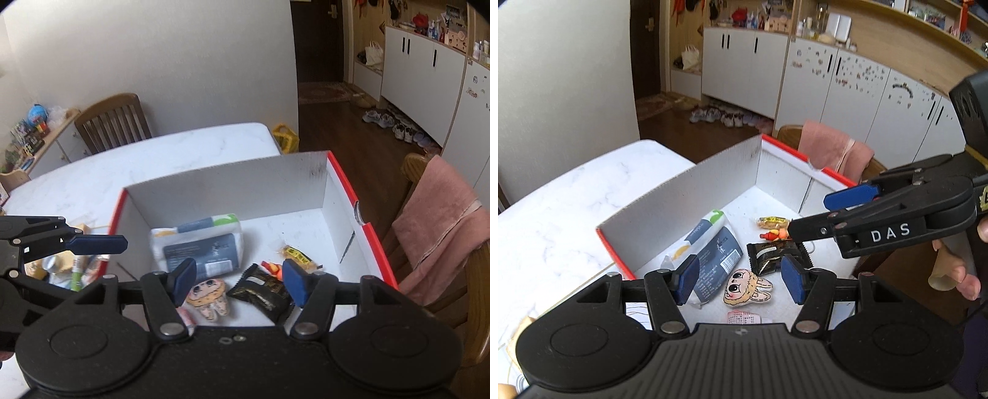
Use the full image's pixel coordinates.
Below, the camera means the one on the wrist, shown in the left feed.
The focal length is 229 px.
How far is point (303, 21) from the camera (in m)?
1.869
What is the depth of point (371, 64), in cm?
184.0
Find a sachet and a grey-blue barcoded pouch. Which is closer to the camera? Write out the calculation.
Sachet: at (263, 291), depth ~ 24.1 cm
Grey-blue barcoded pouch: at (199, 246), depth ~ 27.2 cm
Comparison: 24.1 < 27.2
Answer: sachet
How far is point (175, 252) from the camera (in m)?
0.267
